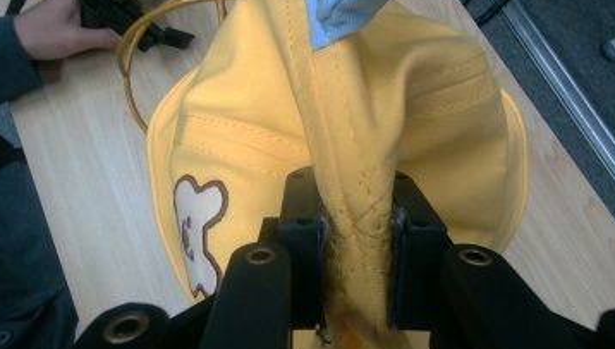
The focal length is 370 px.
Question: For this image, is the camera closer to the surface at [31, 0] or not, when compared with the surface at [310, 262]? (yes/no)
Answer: no

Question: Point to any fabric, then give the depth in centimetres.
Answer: [358, 226], 8.5 centimeters

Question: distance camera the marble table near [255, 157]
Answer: marble table not visible

